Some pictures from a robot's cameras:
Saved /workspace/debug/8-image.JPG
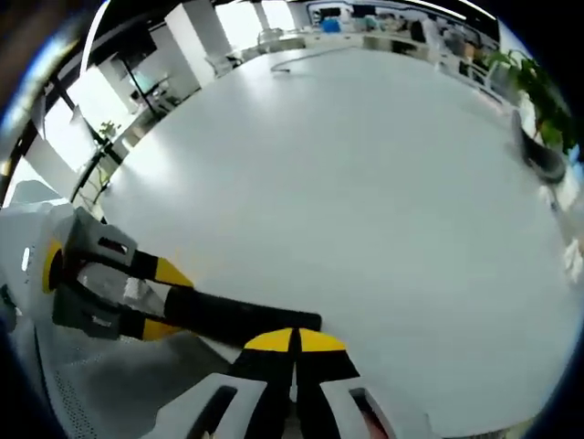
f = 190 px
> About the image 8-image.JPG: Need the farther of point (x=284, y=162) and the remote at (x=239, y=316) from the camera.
point (x=284, y=162)
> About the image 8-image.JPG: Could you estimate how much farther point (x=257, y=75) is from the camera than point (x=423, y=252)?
343 mm
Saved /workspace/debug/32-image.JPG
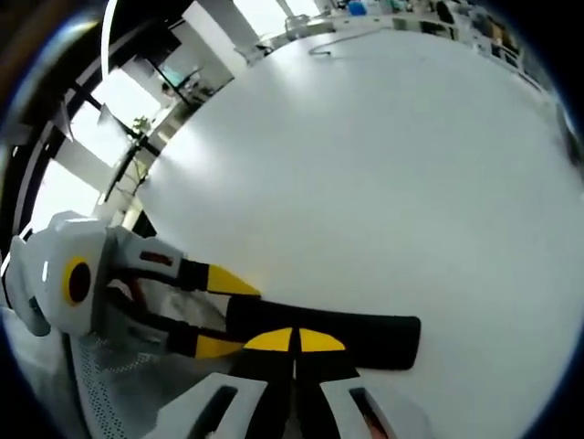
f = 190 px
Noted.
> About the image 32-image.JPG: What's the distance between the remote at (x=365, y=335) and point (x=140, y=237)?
170 mm
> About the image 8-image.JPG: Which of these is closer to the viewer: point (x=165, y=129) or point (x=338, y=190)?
point (x=338, y=190)
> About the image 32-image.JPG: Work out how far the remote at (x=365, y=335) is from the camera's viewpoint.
106 mm
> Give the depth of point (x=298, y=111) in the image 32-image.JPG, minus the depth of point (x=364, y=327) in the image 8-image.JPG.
131 mm
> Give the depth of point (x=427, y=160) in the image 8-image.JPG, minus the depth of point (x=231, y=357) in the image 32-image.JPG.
33 mm
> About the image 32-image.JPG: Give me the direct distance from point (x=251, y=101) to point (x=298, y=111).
195 mm
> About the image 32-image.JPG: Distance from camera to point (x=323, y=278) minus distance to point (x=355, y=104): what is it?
-68 mm
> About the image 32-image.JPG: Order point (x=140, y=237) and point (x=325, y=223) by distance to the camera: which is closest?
point (x=140, y=237)
